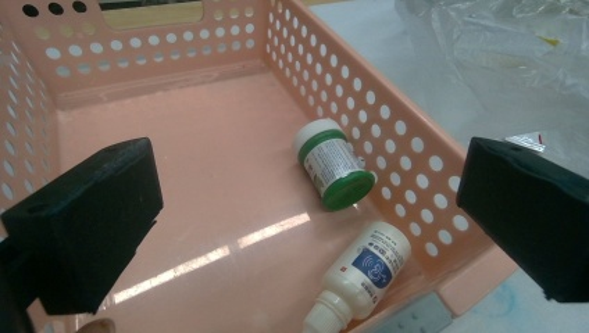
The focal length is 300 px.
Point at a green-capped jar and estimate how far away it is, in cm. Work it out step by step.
Pixel: (332, 167)
Edges: (303, 127), (357, 201)
Apparent span = √((357 − 303)² + (201 − 127)²) = 92 px
Real span ≈ 6.4 cm
Depth = focal length × real span / apparent span = 300 × 6.4 / 92 = 20.9 cm
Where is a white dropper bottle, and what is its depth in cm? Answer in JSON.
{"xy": [360, 274], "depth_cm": 15.6}
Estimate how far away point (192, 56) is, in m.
0.284
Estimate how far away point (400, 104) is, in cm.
17.4
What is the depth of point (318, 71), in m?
0.239
